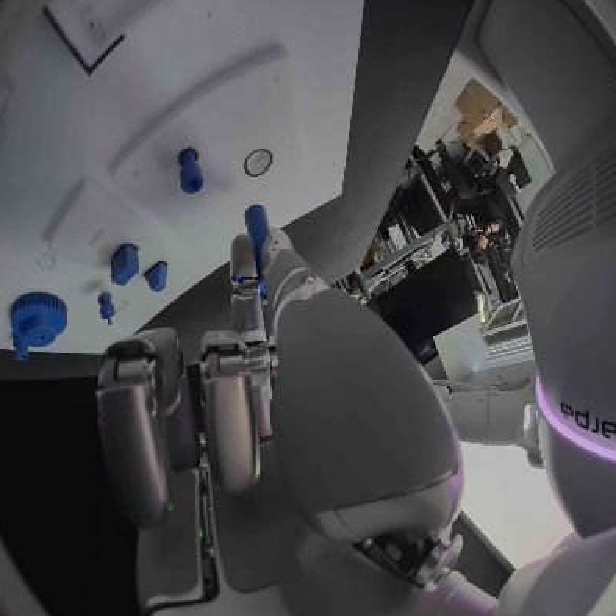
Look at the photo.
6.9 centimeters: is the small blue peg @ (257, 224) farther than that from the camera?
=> Yes
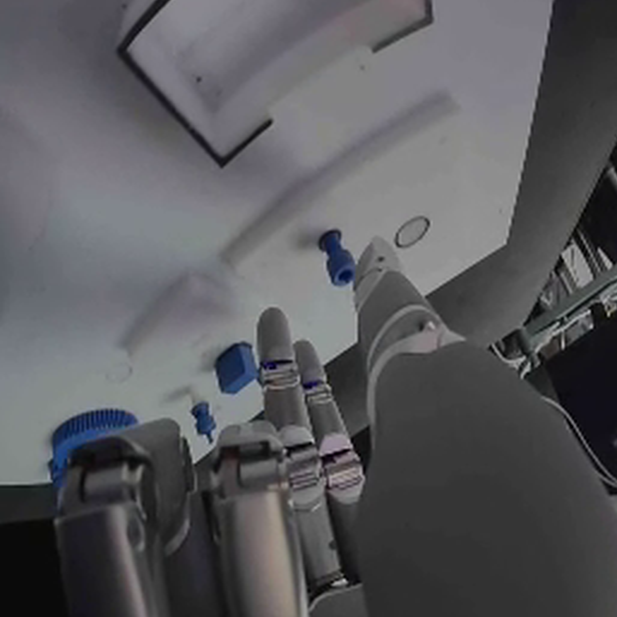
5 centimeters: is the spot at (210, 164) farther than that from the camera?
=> Yes
